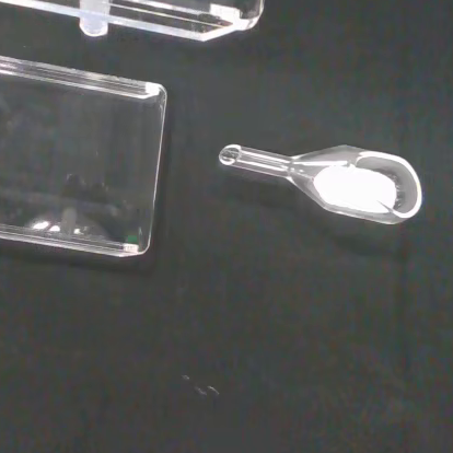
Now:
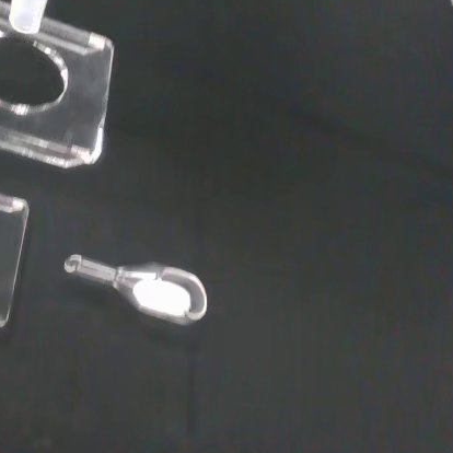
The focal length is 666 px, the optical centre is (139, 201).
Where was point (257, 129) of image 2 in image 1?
out of view
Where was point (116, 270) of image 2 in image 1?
[290, 160]
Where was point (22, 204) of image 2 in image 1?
[157, 87]
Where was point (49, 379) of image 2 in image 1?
[213, 310]
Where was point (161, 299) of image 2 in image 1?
[356, 192]
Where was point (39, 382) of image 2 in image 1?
[201, 315]
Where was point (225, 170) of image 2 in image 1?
[435, 0]
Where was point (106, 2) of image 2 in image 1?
out of view
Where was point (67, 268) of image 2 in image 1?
[222, 162]
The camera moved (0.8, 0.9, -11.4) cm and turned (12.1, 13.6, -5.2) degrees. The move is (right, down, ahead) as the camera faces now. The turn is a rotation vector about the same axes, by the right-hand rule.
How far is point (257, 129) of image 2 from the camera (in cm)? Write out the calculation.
In image 1: out of view, so can't triangulate
Depth ≈ 61.6 cm
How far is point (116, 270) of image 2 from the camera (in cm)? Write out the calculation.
In image 1: (290, 160)
Lens distortion: small
Corrected for the turn = (290, 160) rotated by (-12.1, -13.6, 5.2) degrees = (126, 308)
Disparity in y = 308 - 270 = 38 px
Pixels from centre = 308 - 201 = 107 px
Depth = (focal length × move down - pixels from centre × move ahead) / disparity = (666 × 0.9 - 107 × (-11.4)) / 38 = (599.4 - (-1219.8)) / 38 = 1819.2 / 38 = 47.9 cm
